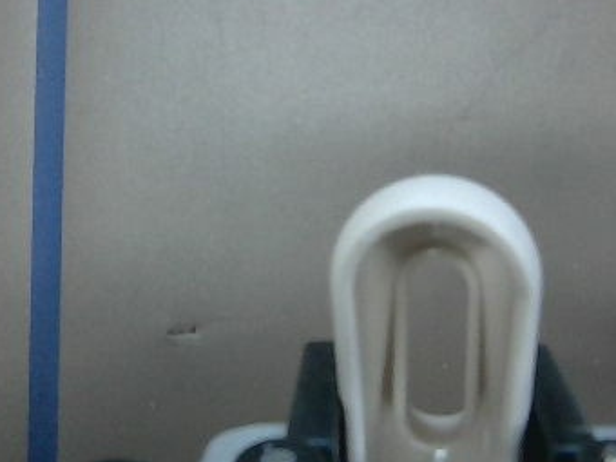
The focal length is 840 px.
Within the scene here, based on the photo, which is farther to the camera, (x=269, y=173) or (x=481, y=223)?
(x=269, y=173)

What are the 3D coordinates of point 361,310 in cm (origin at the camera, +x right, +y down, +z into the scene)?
(0.9, 1.3, 13.7)

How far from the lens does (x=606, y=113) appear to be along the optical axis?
0.711 ft

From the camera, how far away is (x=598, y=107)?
0.22 metres

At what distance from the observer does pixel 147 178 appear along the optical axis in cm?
25.2

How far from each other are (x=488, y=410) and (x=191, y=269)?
0.13 metres

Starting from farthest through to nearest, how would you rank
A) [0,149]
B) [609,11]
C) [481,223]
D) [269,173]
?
[0,149] > [269,173] > [609,11] > [481,223]

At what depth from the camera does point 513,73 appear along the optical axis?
0.22 metres

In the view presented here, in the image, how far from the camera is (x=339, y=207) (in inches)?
9.38

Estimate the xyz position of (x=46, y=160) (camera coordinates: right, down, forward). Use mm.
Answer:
(-80, -22, 263)

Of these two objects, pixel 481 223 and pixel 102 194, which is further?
pixel 102 194

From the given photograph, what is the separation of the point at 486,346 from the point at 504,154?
95 mm

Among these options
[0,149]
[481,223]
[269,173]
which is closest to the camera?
[481,223]

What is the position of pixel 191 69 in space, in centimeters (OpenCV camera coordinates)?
(-3.4, -4.7, 24.7)

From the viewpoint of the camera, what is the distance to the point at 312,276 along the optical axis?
0.799ft

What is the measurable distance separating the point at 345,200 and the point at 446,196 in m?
0.11

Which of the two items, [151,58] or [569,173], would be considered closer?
[569,173]

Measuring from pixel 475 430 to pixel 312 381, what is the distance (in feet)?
0.10

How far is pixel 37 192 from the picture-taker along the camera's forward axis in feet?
0.87

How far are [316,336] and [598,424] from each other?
0.270ft

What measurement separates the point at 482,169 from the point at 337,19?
0.194ft

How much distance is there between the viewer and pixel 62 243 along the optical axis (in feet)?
0.87

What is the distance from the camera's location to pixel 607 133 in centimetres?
21.7
